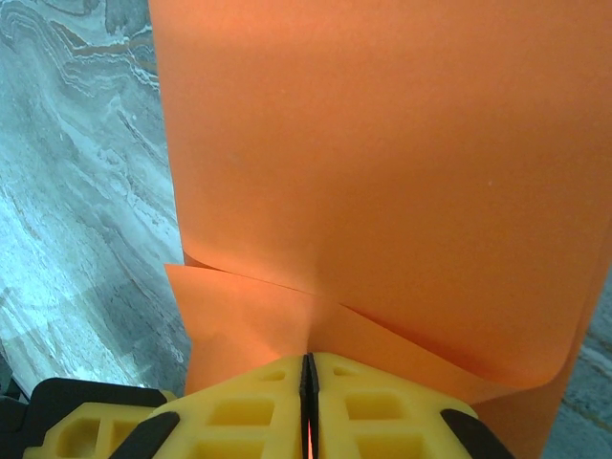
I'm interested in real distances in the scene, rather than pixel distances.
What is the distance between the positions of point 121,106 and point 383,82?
8.6 centimetres

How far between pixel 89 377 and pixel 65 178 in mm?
116

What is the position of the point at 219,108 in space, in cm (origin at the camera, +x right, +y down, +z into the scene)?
(-2.1, -2.8, 8.7)

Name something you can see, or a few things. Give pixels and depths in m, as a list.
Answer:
- marbled tabletop (76,143): 0.136 m

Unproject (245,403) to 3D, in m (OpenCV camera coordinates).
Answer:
(-0.012, 0.032, 0.069)

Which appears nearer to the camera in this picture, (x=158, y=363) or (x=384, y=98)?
(x=384, y=98)

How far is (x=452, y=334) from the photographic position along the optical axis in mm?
70

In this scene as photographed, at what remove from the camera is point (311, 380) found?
76 millimetres

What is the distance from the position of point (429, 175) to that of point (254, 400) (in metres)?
0.052

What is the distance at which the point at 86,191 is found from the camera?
0.142 m

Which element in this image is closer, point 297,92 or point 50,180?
point 297,92

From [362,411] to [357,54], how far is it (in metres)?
0.066

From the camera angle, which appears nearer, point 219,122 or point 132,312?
point 219,122

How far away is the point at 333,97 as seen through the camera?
7.0 centimetres

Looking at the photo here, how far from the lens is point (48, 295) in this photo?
0.206 metres

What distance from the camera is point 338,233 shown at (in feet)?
0.258

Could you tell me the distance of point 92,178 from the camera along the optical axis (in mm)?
137

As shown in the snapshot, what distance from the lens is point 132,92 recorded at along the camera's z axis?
0.108 m
